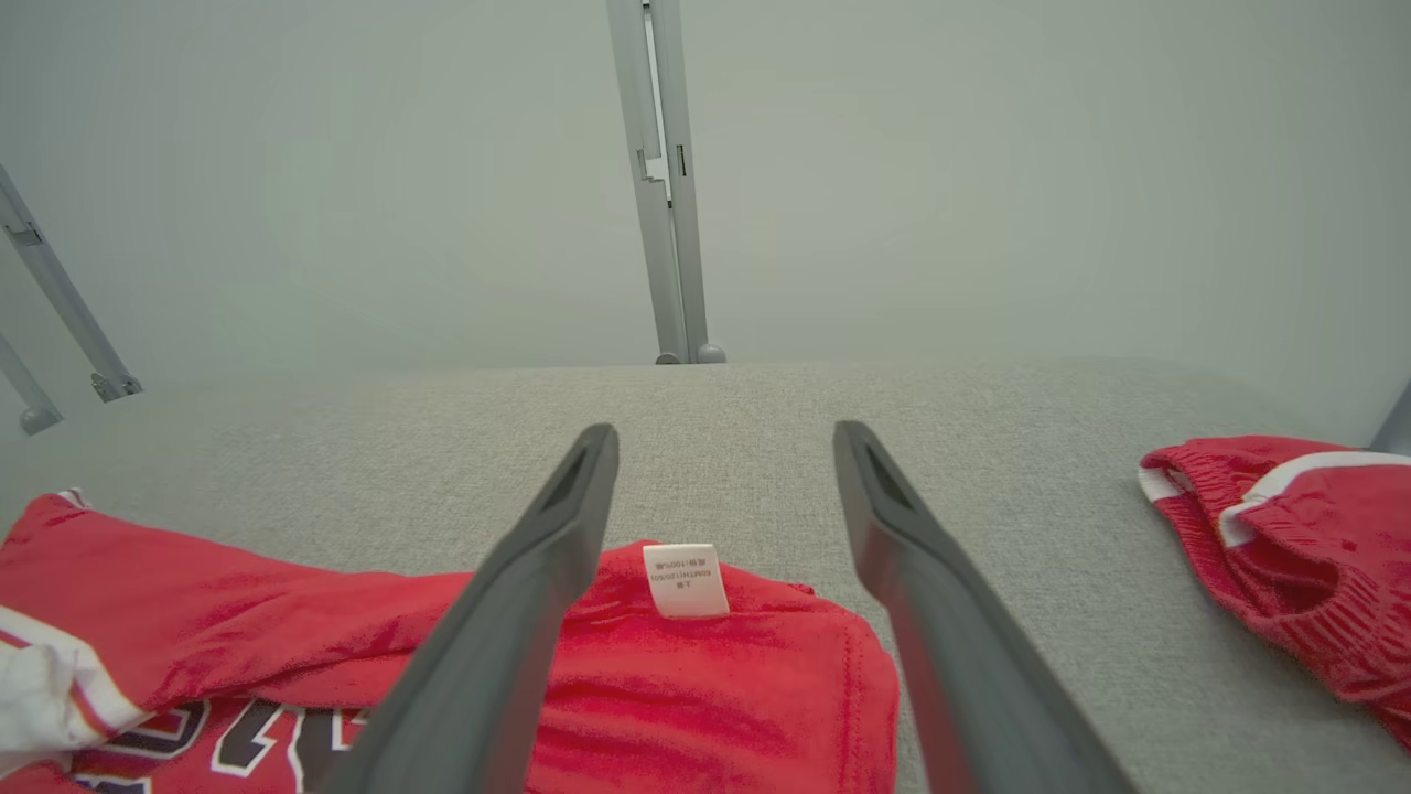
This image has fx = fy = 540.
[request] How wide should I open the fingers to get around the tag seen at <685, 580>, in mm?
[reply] 27 mm.
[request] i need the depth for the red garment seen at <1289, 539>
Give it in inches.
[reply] 7.6 in.
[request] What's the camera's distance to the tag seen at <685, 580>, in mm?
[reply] 195 mm.
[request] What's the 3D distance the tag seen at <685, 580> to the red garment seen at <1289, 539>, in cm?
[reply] 22.7 cm.
